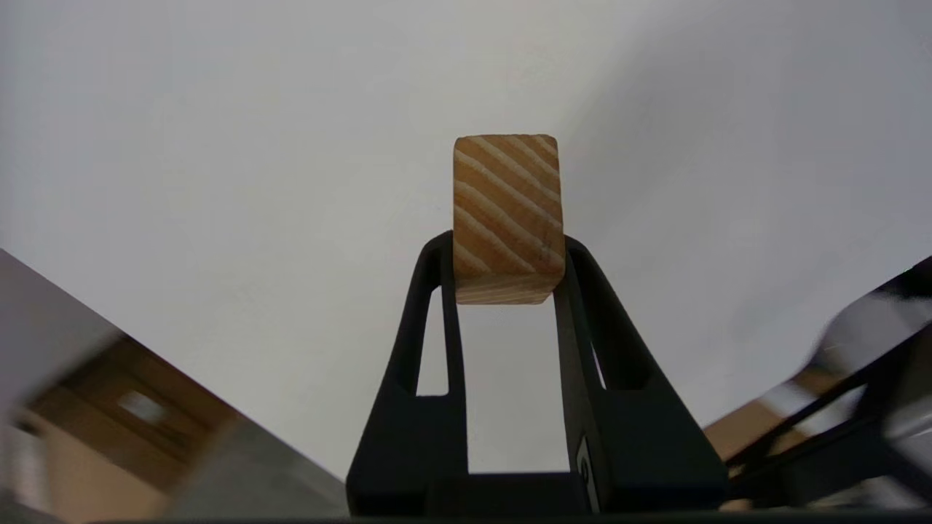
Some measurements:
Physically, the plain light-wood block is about 4.4 cm in length.
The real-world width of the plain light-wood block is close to 2.6 cm.
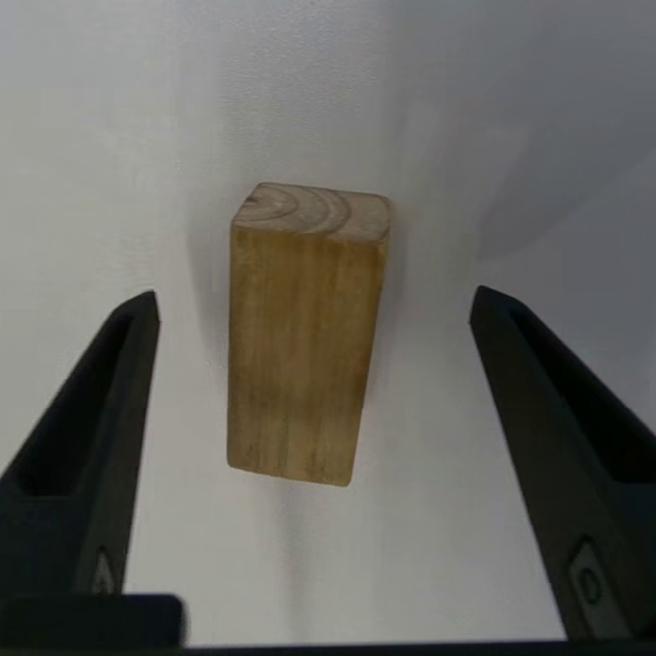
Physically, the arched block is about 6.2 cm in length.
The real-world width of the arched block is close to 2.7 cm.
